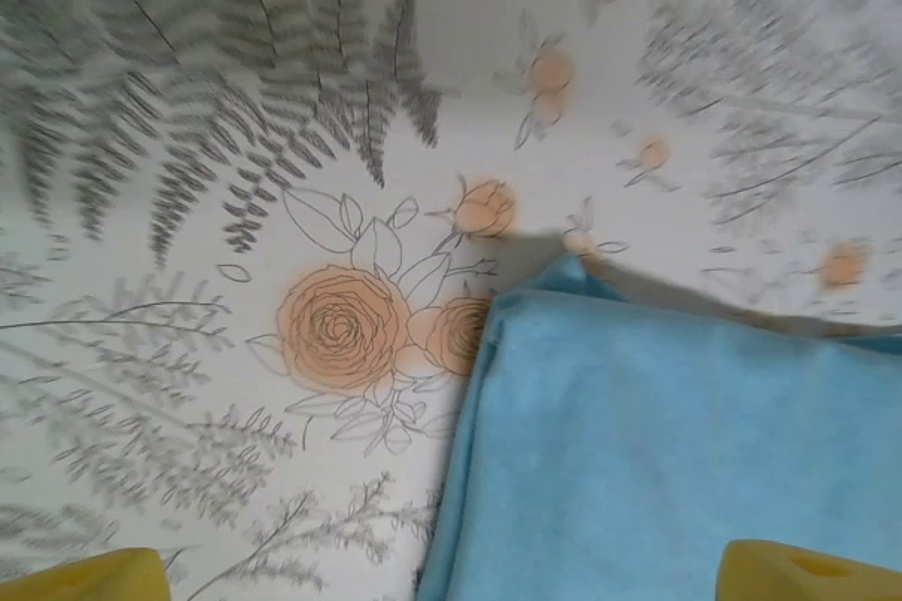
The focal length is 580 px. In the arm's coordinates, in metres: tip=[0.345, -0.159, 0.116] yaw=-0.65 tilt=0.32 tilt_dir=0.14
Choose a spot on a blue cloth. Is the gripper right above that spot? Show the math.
Blue cloth: pixel (636, 438)
Where the gripper would land: (369, 397)
Offset right in the picture: about 0.088 m
Offset up in the picture: about -0.017 m
Picture right, in the arm's axes = (cos(yaw), sin(yaw)) = (cos(-0.65), sin(-0.65)) = (0.796, -0.605)
Picture up, in the arm's axes = (-sin(yaw), cos(yaw)) = (0.605, 0.796)
Move = offset right * picture right + offset up * picture up = 0.088 * (0.796, -0.605) + (-0.017) * (0.605, 0.796) = (0.060, -0.067) m
Goal = tip + move = (0.345, -0.159) + (0.060, -0.067) = (0.405, -0.226) m
Length of the move = sqrt(0.060^2 + (-0.067)^2) = 0.090 m
Lined up (within 0.02 m)? 0.090 >= 0.02, so no
